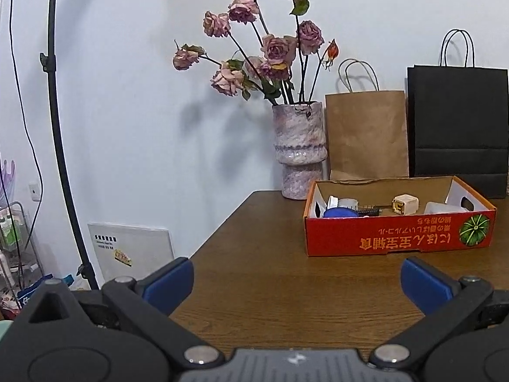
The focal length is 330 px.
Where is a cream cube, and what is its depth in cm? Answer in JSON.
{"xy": [405, 203], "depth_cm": 65.8}
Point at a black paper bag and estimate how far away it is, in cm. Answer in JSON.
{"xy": [459, 126], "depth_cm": 70.5}
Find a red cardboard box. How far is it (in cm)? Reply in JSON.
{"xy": [400, 237], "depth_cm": 50.0}
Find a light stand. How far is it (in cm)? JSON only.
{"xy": [56, 107], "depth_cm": 64.3}
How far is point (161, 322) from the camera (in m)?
0.069
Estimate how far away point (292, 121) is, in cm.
75.8
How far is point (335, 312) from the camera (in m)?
0.382
